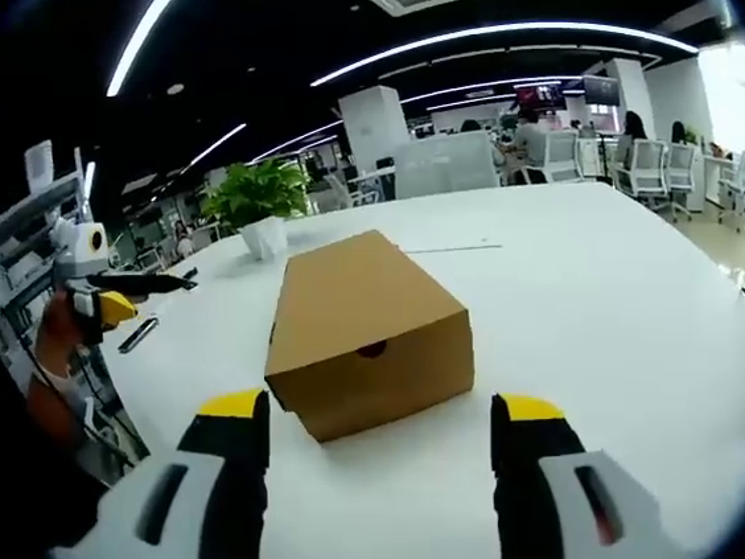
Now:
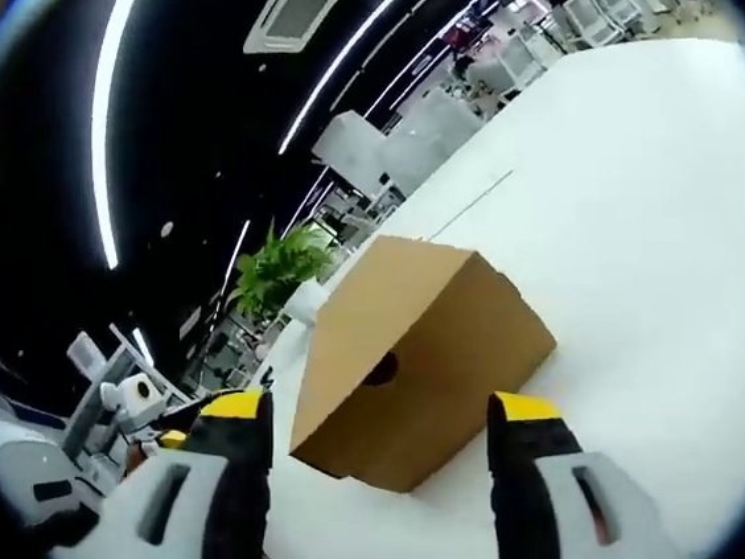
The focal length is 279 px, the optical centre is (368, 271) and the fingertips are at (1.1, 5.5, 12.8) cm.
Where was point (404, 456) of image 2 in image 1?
[348, 416]
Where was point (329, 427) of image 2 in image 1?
[306, 370]
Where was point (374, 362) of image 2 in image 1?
[370, 342]
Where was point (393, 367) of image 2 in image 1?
[380, 350]
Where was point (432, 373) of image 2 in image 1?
[400, 366]
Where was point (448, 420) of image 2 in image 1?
[391, 403]
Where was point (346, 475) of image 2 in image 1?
[292, 410]
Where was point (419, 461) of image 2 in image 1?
[353, 424]
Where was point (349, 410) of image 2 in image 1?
[329, 365]
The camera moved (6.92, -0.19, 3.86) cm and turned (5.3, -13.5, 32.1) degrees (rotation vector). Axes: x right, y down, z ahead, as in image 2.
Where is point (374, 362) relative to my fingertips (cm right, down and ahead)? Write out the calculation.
Match in image 1: (370, 342)
Lens distortion: small
Corrected for the turn = (370, 342) rotated by (-5.3, 13.5, -32.1) degrees = (483, 341)
Disparity in x = 483 - 374 = 109 px
Pixels from centre = 483 - 368 = 115 px
Depth = (focal length * move right - pixels from centre * move ahead) / disparity = (279 * 6.92 - 115 * 3.86) / 109 = (1930.68 - 443.9) / 109 = 1486.78 / 109 = 13.6 cm
Right of the camera ~ 0.3 cm
Down from the camera ~ 4.7 cm
Offset = (right, down, depth) - fingertips = (0.3, 4.7, 13.6) - (1.1, 5.5, 12.8) = (-0.8, -0.8, 0.8) cm
Is that point where the fingertips would close? maybe
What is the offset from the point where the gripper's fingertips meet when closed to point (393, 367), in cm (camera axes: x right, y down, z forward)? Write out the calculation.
Match in image 1: (380, 350)
Lens distortion: small
Corrected for the turn = (380, 350) rotated by (-5.3, 13.5, -32.1) degrees = (498, 344)
Disparity in x = 498 - 393 = 105 px
Pixels from centre = 498 - 368 = 130 px
Depth = (focal length * move right - pixels from centre * move ahead) / disparity = (279 * 6.92 - 130 * 3.86) / 105 = (1930.68 - 501.8) / 105 = 1428.88 / 105 = 13.6 cm
Right of the camera ~ 1.3 cm
Down from the camera ~ 4.9 cm
Offset = (right, down, depth) - fingertips = (1.3, 4.9, 13.6) - (1.1, 5.5, 12.8) = (0.2, -0.6, 0.8) cm
Is that point where the fingertips would close? maybe
